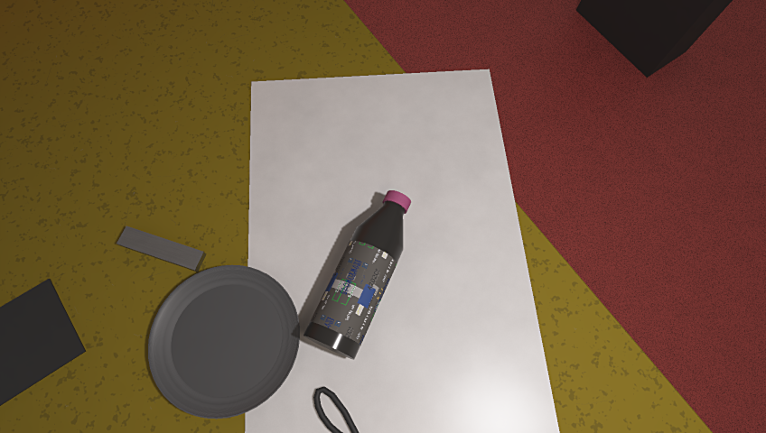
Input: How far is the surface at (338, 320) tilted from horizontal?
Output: 1°.
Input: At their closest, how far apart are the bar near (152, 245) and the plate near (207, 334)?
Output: 0.6 cm.
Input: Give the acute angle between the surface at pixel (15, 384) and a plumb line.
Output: 90°.
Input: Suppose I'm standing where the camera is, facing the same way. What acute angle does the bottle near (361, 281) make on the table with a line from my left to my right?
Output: 66°.
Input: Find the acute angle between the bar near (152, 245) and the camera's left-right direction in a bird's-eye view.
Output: 18°.
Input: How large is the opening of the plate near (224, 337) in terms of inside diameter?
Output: 15.5 cm.
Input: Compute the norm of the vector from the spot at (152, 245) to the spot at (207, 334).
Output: 12.0 cm.
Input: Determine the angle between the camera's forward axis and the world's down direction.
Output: 21°.
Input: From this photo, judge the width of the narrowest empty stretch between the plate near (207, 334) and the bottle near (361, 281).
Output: 1.0 cm.
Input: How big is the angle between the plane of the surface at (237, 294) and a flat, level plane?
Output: 0°.
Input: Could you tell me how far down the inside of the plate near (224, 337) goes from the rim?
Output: 0.9 cm.
